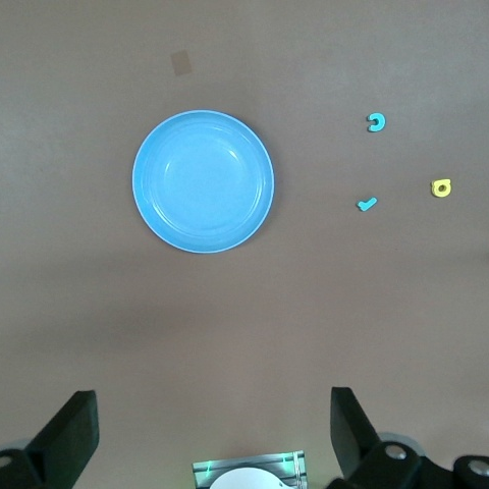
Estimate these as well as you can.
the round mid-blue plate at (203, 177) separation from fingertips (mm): 438
